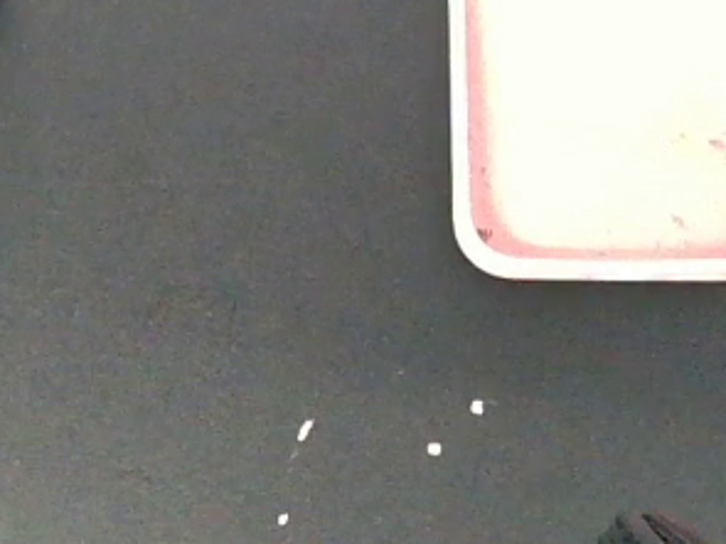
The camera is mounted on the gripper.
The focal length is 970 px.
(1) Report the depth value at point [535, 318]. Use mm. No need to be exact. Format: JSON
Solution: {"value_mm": 237}
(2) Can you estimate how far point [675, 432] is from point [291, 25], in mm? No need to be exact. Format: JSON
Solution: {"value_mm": 137}
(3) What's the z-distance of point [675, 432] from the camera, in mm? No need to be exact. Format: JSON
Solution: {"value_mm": 232}
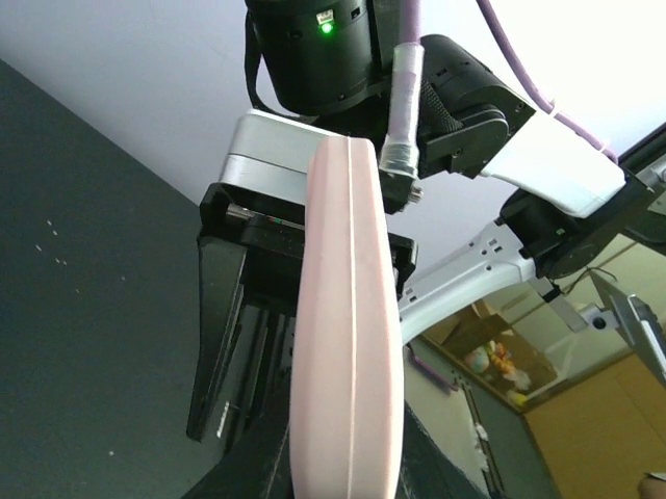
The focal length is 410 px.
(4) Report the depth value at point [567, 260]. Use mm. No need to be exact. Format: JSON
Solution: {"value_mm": 408}
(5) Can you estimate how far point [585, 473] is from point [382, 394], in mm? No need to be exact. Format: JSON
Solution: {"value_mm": 4060}
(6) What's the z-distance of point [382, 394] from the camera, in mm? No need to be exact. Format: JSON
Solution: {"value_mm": 63}
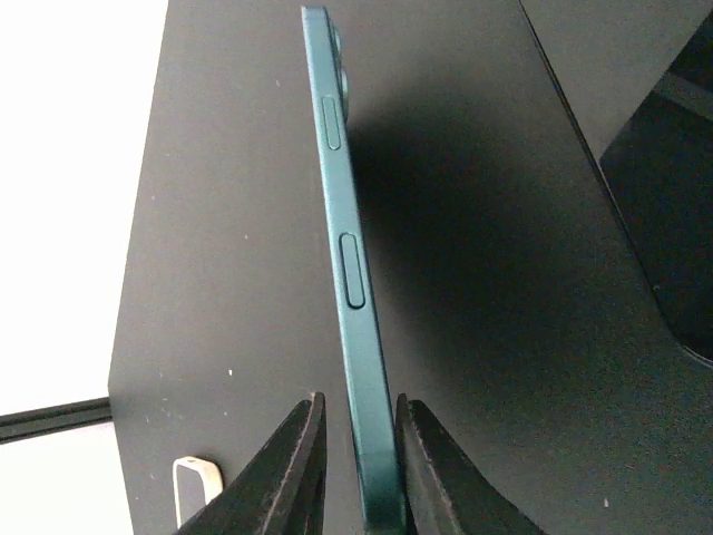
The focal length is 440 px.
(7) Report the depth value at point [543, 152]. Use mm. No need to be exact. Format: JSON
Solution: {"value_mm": 109}
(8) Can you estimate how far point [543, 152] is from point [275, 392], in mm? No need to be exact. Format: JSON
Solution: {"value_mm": 175}
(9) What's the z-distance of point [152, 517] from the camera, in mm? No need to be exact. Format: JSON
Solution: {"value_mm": 459}
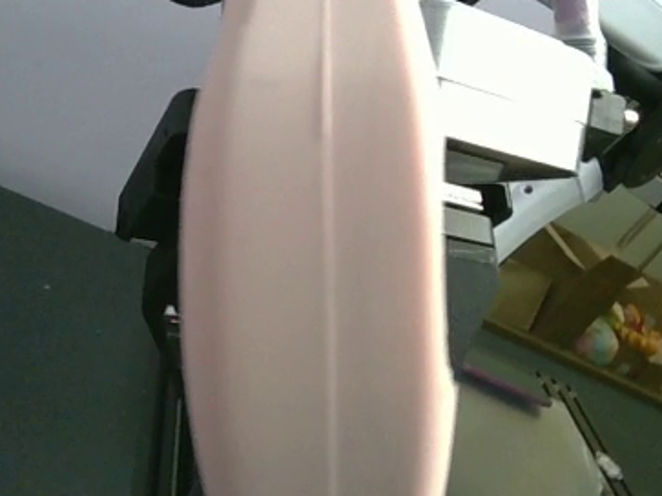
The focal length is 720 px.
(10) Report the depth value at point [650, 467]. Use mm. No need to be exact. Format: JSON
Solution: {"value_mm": 2821}
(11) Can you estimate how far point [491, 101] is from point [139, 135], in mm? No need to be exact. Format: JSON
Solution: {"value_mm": 627}
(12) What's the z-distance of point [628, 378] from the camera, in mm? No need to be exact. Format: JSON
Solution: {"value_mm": 3446}
